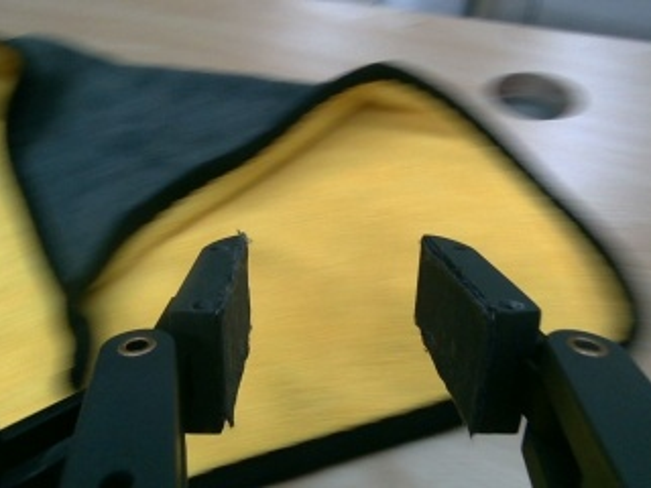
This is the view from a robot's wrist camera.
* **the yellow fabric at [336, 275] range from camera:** 19.1cm.
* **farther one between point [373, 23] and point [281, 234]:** Point [373, 23].
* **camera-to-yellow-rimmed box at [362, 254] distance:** Can't see any yellow-rimmed box.
